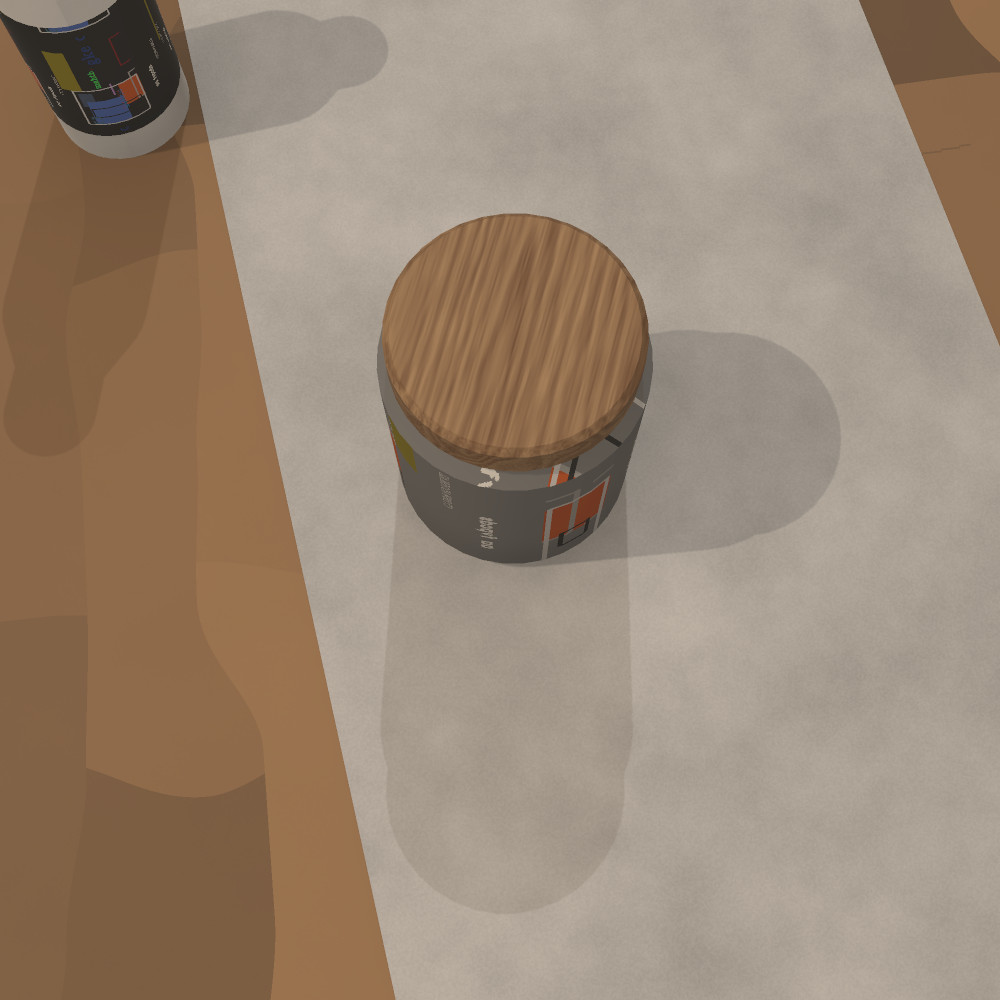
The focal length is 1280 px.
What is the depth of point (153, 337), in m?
0.454
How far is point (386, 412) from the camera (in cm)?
36.0
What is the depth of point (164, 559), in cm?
42.9
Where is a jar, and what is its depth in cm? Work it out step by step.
Location: (514, 384)
Endpoints: (380, 388), (649, 388)
Span in the image = 649 - 380 = 269 px
Actual span ≈ 7.4 cm
Depth = focal length · actual span / span in the image = 1280 · 7.4 / 269 = 35.2 cm
